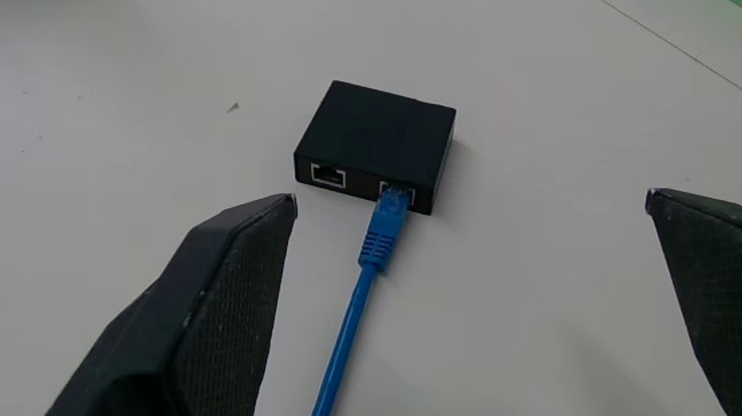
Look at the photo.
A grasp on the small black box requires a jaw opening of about 5 centimetres.
